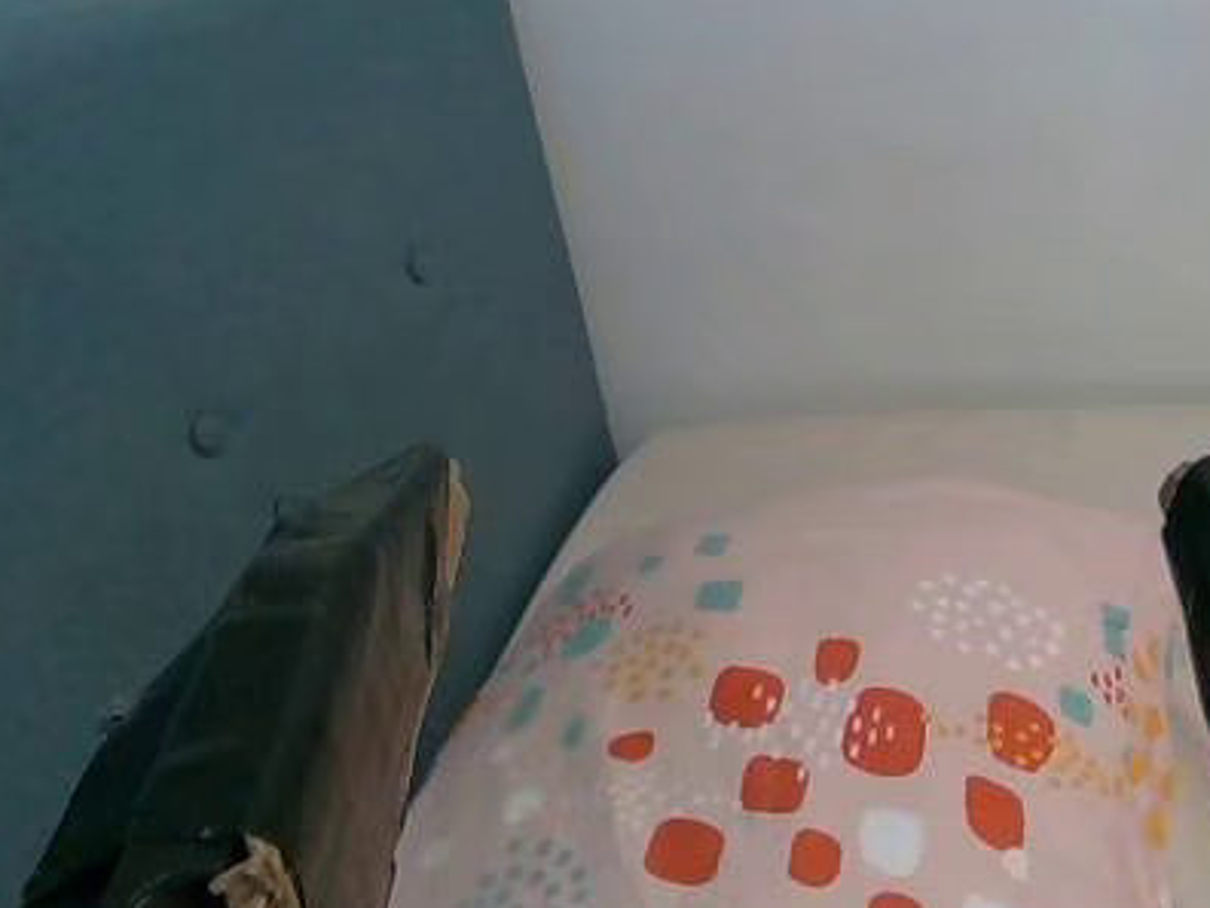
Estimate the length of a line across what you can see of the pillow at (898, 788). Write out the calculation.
Real size ~ 31.9 cm
Edge pixels: (426, 788), (1171, 788)
Size in pixels = 1171 - 426 = 745 px
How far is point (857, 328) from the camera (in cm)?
94.8
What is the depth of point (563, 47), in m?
0.92
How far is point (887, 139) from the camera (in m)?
0.88
